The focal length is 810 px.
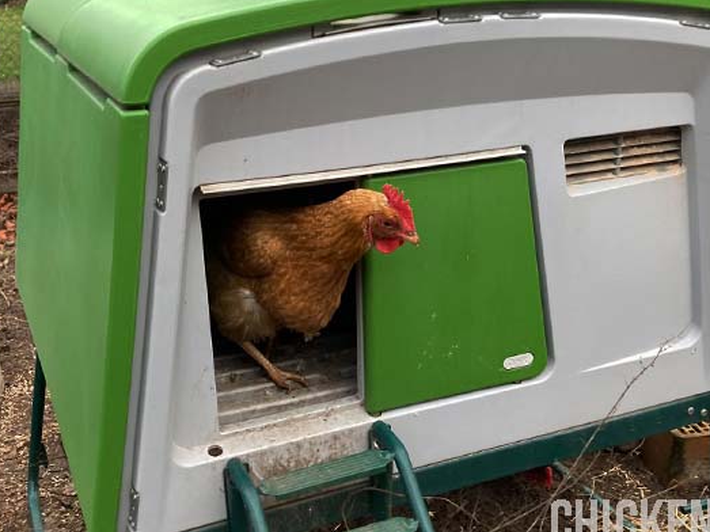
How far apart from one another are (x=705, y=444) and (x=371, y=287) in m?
1.81

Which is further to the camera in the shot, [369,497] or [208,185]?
[369,497]

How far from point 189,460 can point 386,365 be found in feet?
1.32

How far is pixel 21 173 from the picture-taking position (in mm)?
2224

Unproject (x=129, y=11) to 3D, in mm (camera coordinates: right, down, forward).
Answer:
(-404, -456, 1443)

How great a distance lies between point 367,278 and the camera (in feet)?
5.08

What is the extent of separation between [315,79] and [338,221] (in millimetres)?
304

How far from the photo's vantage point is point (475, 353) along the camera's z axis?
163 centimetres

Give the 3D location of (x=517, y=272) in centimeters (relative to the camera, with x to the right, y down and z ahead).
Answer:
(33, 1, 161)

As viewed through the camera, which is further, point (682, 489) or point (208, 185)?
point (682, 489)

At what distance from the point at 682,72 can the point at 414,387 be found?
840 millimetres

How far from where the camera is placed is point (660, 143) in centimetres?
173

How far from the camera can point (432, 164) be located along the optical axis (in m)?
1.49

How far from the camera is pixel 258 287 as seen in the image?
1.76m

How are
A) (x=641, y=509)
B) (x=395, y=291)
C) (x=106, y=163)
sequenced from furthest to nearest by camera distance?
(x=641, y=509), (x=395, y=291), (x=106, y=163)

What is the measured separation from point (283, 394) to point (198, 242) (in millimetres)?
474

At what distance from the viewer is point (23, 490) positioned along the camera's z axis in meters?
2.99

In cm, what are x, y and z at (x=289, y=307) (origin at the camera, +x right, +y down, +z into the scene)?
(-14, 9, 171)

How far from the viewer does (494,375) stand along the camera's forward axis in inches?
65.2

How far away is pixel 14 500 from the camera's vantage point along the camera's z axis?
295cm

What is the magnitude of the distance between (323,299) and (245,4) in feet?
2.11

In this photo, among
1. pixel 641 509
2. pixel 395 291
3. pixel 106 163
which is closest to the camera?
pixel 106 163

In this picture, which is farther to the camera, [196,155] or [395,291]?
[395,291]
